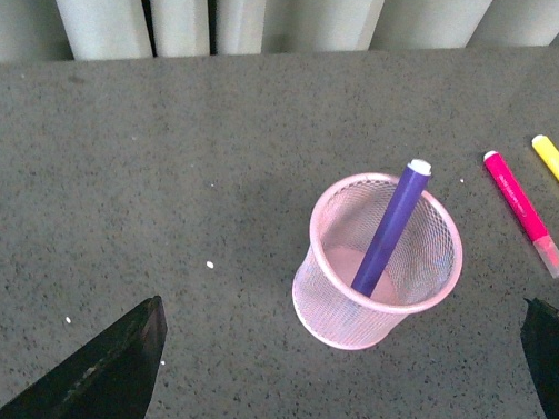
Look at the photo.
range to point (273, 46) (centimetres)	51
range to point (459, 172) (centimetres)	42
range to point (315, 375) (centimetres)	30
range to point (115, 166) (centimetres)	37
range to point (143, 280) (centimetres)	32
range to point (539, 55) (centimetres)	56
